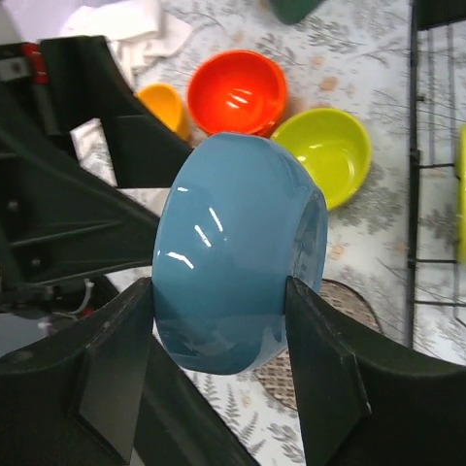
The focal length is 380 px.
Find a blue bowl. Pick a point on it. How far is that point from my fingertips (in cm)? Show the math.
Where the fingertips would meet: at (220, 286), depth ≈ 14.9 cm
Blue bowl: at (244, 223), depth ≈ 13.4 cm
Forward = object depth − fingertip depth = 13.4 − 14.9 = -1.5 cm
Right of the fingertips ≈ 0.9 cm
Down from the fingertips ≈ -2.4 cm
Distance = √(forward² + right² + down²) = √((-1.5)² + 0.9² + (-2.4)²) = 3.0 cm
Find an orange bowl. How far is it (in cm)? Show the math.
Pixel: (237, 94)
Edge pixels: (187, 93), (286, 91)
Size in the image = √((286 − 187)² + (93 − 91)²) = 99 px
True size ≈ 11.2 cm
Distance = focal length × true size / size in the image = 380 × 11.2 / 99 = 43.0 cm
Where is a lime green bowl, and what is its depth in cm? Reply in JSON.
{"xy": [327, 140], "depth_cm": 41.9}
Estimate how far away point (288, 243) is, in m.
0.14
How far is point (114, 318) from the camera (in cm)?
10.0
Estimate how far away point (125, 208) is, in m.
0.17
